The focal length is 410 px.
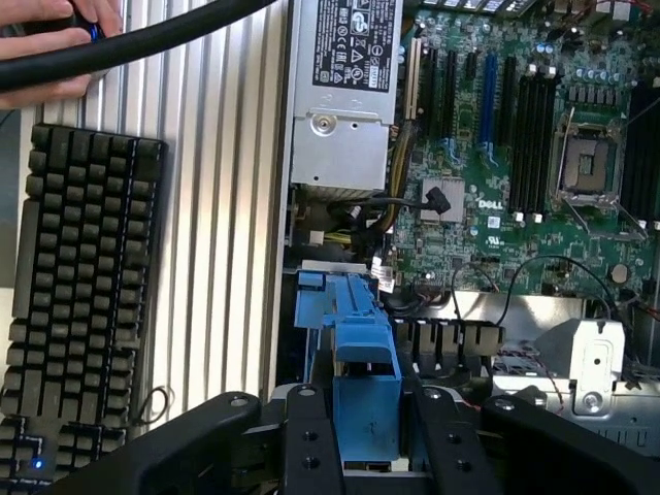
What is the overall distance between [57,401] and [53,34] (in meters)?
0.345

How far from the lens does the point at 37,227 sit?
395 mm

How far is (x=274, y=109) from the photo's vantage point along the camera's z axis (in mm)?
432

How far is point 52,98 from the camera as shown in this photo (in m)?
0.405

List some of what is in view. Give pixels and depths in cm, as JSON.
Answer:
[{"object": "motherboard", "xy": [516, 134], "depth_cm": 42.5}, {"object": "disk", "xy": [366, 407], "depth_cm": 11.9}, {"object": "keyboard", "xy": [77, 290], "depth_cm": 39.9}]

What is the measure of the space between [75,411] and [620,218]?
0.609m

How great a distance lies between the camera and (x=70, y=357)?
0.405 m

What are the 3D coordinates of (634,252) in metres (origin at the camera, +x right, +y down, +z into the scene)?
(0.340, 0.000, 0.446)

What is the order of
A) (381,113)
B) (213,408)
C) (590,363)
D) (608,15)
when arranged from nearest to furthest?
(213,408)
(381,113)
(590,363)
(608,15)

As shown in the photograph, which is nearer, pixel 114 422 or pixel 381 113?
pixel 381 113

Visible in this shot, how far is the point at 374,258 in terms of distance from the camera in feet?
1.222

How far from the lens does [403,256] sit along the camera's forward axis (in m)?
0.430

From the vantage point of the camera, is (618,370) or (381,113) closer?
(381,113)

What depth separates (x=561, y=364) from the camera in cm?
37.4

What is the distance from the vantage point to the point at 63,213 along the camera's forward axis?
0.399 meters

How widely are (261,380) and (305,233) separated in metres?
0.211

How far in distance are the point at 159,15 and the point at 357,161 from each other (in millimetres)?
311

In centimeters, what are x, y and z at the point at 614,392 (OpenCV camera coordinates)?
(26.0, 12.8, 36.7)
